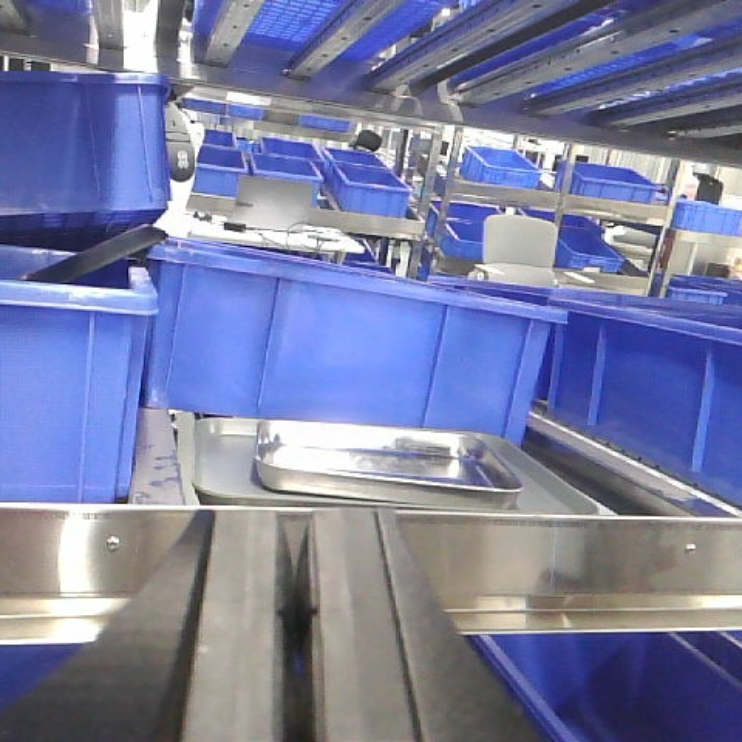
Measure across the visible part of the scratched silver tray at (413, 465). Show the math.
Actual span ≈ 23.9 cm
Opposite edges: (255, 454), (512, 473)
Span in the image = √((512 - 255)² + (473 - 454)²) = 258 px
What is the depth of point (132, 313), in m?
0.526
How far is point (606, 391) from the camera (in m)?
0.911
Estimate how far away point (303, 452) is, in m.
0.750
